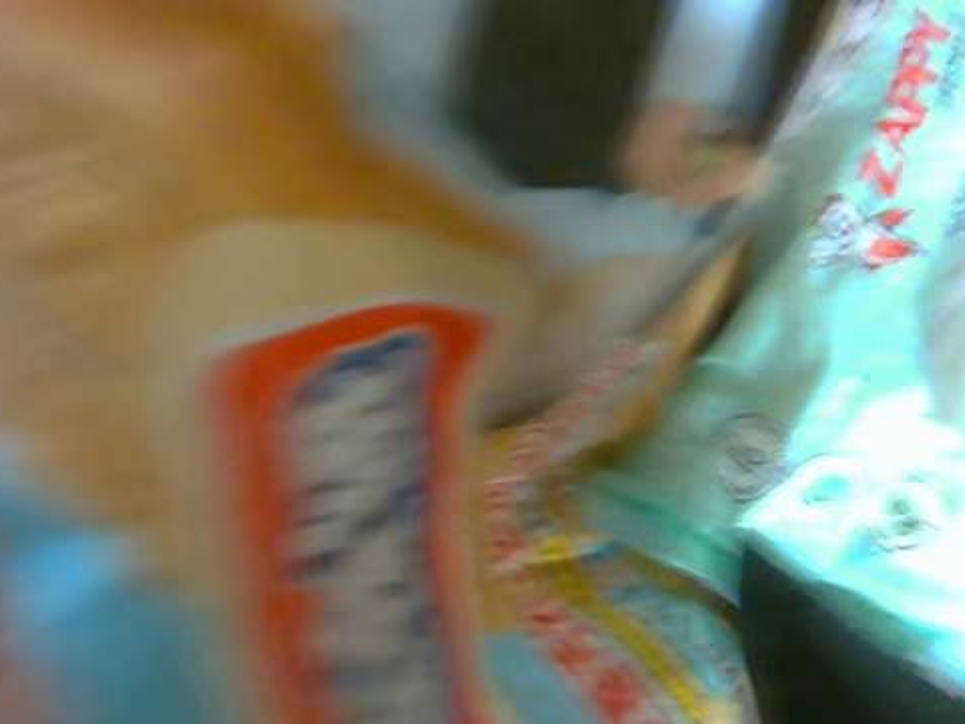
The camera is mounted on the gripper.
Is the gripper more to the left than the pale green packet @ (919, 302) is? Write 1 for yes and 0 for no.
1
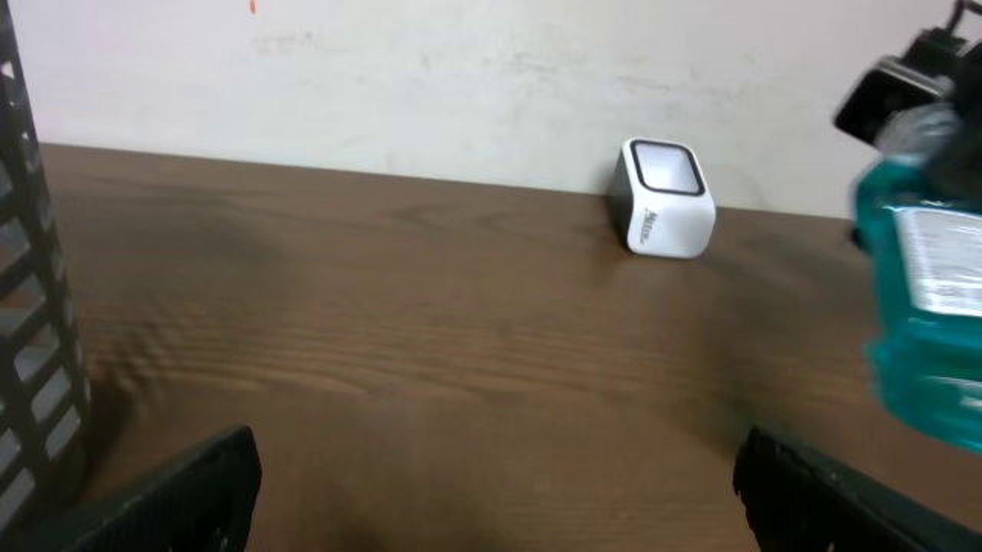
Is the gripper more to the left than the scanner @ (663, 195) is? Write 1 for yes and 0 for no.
1
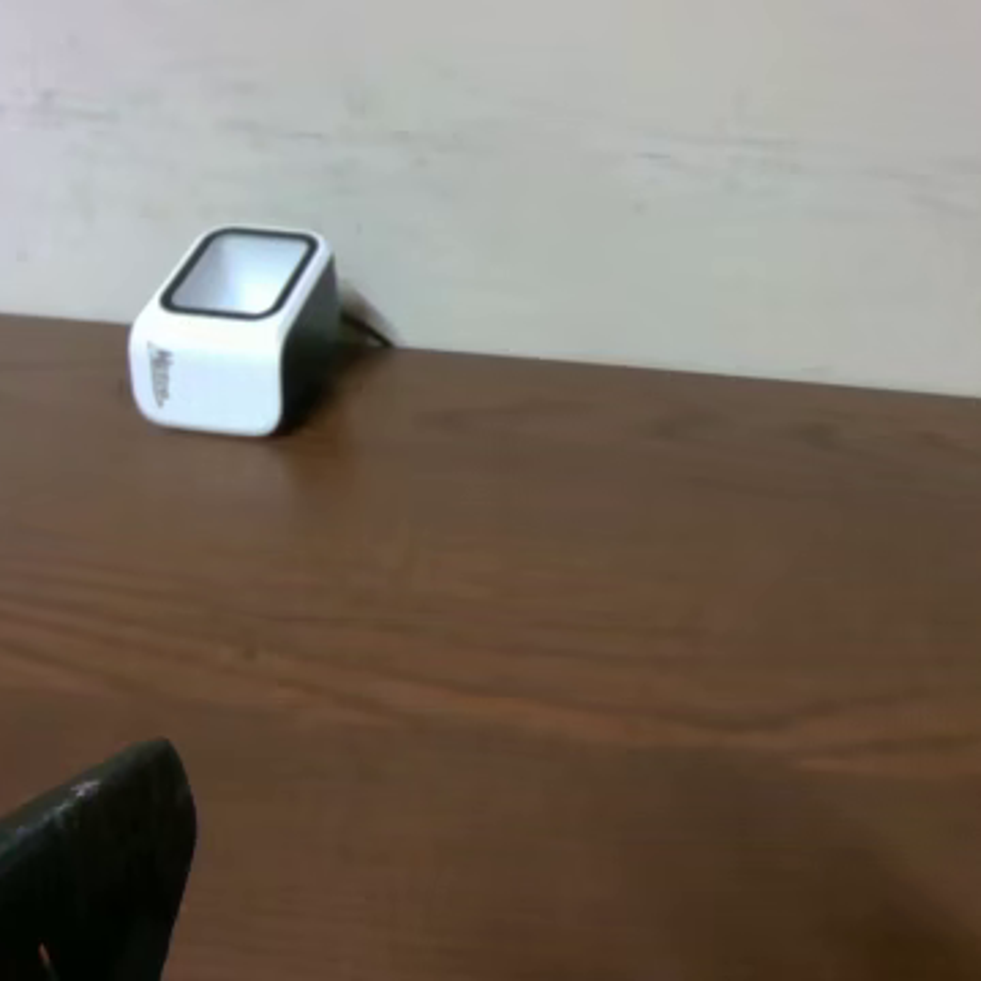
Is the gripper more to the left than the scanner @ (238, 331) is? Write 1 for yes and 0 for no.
0
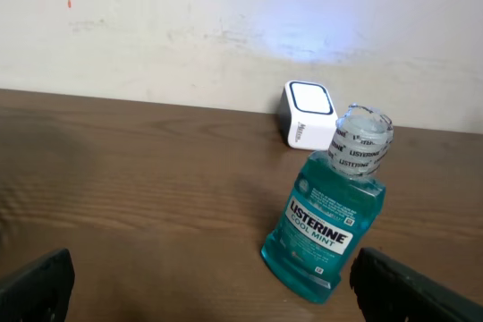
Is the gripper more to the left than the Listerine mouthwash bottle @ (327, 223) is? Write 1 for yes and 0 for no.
1
